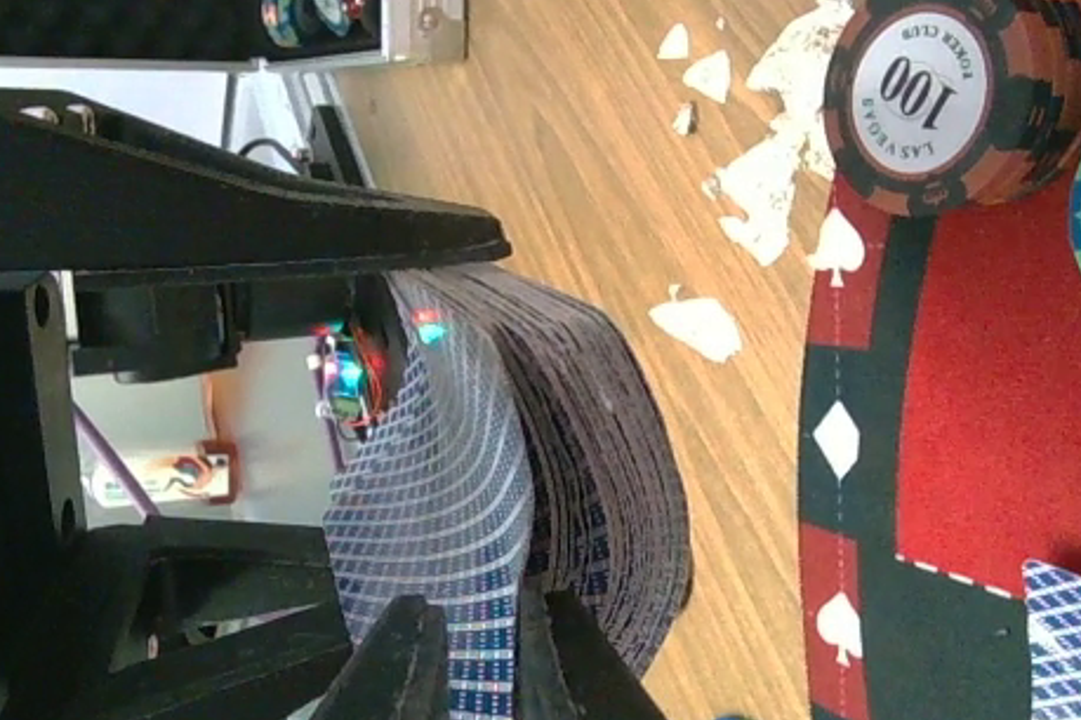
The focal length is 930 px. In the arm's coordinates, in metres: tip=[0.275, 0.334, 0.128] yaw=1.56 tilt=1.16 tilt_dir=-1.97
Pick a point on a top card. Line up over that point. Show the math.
Top card: pixel (488, 700)
Going straight down, the gripper lands at: (653, 604)
Gap right in the picture ≈ -0.005 m
Gap up in the picture ≈ -0.010 m
Picture right, in the arm's axes = (cos(yaw), sin(yaw)) = (cos(1.56), sin(1.56)) = (0.011, 1.000)
Picture up, in the arm's axes = (-sin(yaw), cos(yaw)) = (-1.000, 0.011)
Move = gap right × picture right + gap up × picture up = -0.005 × (0.011, 1.000) + (-0.010) × (-1.000, 0.011) = (0.010, -0.005) m
Goal = tip + move = (0.275, 0.334) + (0.010, -0.005) = (0.285, 0.329) m
Length of the move = √(0.010² + (-0.005)²) = 0.011 m
Lined up before moving (within 0.02 m)? 0.011 < 0.02, so yes
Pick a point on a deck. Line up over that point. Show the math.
Deck: pixel (618, 464)
Going straight down, the gripper lands at: (653, 604)
Gap right in the picture ≈ -0.002 m
Gap up in the picture ≈ 0.016 m
Picture right, in the arm's axes = (cos(yaw), sin(yaw)) = (cos(1.56), sin(1.56)) = (0.011, 1.000)
Picture up, in the arm's axes = (-sin(yaw), cos(yaw)) = (-1.000, 0.011)
Move = gap right × picture right + gap up × picture up = -0.002 × (0.011, 1.000) + 0.016 × (-1.000, 0.011) = (-0.016, -0.002) m
Goal = tip + move = (0.275, 0.334) + (-0.016, -0.002) = (0.259, 0.332) m
Length of the move = √((-0.016)² + (-0.002)²) = 0.016 m
Lined up before moving (within 0.02 m)? 0.016 < 0.02, so yes
